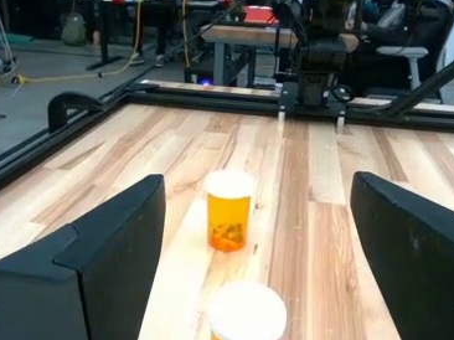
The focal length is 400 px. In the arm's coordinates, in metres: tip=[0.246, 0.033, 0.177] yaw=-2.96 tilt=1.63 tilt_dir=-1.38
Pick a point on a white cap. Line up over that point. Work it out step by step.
White cap: at (246, 309)
Going straight down, the gripper lands: below the image
Gap right in the image ≈ 0.007 m
Gap up in the image ≈ 0.090 m
Image right, in the arm's axes = (cos(yaw), sin(yaw)) = (cos(-2.96), sin(-2.96)) = (-0.984, -0.181)
Image up, in the arm's axes = (-sin(yaw), cos(yaw)) = (0.181, -0.984)
Move = gap right × image right + gap up × image up = 0.007 × (-0.984, -0.181) + 0.090 × (0.181, -0.984) = (0.009, -0.090) m
Goal = tip + move = (0.246, 0.033) + (0.009, -0.090) = (0.255, -0.057) m
Length of the move = √(0.009² + (-0.090)²) = 0.090 m
Lined up already (within 0.02 m)? 0.090 ≥ 0.02, so no
